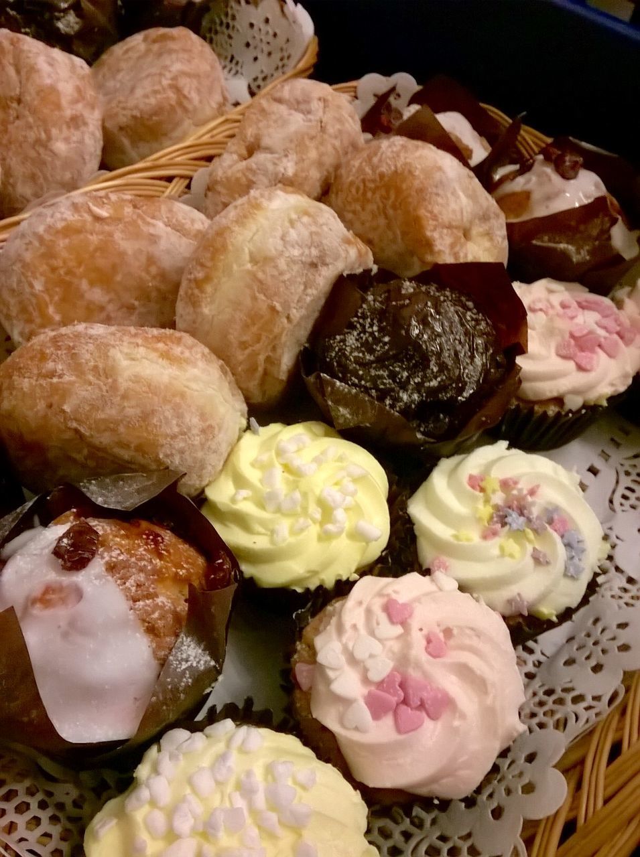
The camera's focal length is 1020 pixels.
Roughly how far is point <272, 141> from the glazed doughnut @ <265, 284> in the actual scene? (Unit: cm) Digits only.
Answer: 10.2
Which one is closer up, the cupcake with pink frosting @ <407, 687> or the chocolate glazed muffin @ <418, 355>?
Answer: cupcake with pink frosting
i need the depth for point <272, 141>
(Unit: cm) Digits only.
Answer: 43.1
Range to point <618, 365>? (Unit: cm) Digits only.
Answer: 42.0
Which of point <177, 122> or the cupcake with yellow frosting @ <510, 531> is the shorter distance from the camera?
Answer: cupcake with yellow frosting @ <510, 531>
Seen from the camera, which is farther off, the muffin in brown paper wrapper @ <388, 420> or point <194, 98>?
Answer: point <194, 98>
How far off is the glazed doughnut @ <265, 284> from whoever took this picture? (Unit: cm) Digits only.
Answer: 35.8
